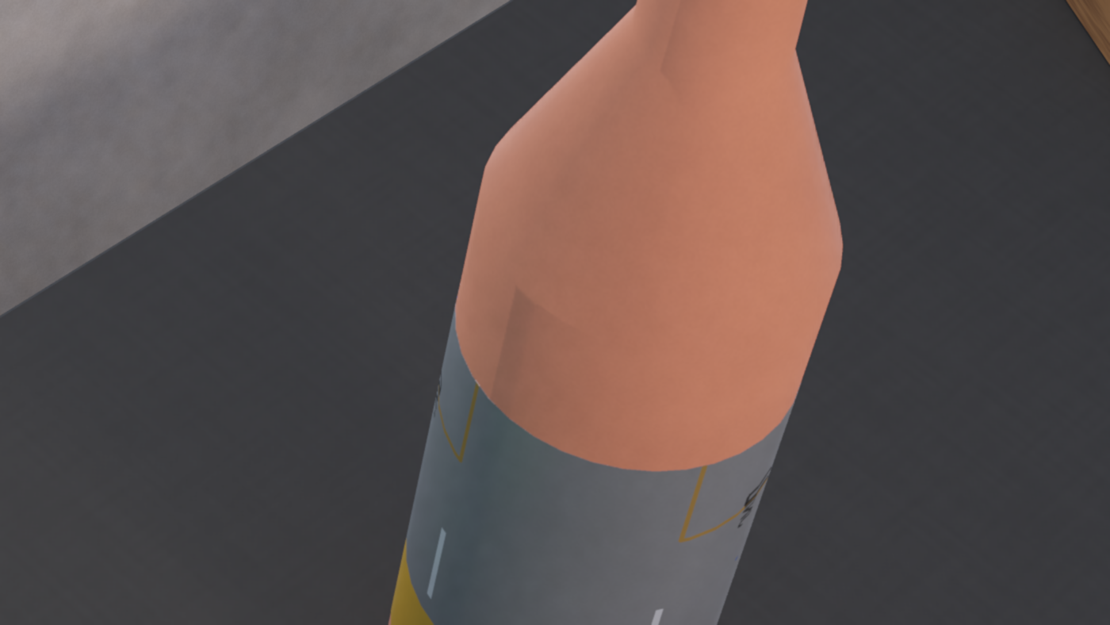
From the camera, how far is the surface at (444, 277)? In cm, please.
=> around 84.4 cm
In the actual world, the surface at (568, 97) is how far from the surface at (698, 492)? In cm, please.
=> around 9.2 cm
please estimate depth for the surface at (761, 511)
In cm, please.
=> around 80.6 cm
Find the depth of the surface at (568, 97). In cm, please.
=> around 58.5 cm
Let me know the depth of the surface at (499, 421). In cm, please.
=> around 61.8 cm
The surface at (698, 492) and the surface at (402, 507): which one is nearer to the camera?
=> the surface at (698, 492)
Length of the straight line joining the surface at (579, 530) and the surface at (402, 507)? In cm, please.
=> around 16.6 cm
